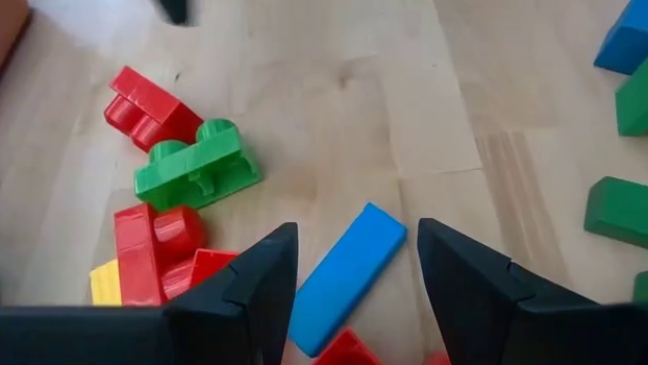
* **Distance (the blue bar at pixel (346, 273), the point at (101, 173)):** 7.3 in
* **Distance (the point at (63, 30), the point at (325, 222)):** 12.7 in
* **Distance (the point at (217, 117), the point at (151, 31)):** 5.0 in
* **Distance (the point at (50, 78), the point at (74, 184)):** 4.8 in
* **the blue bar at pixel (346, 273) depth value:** 6.3 in
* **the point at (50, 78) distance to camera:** 11.3 in
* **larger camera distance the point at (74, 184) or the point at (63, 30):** The point at (63, 30)
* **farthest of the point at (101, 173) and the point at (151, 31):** The point at (151, 31)
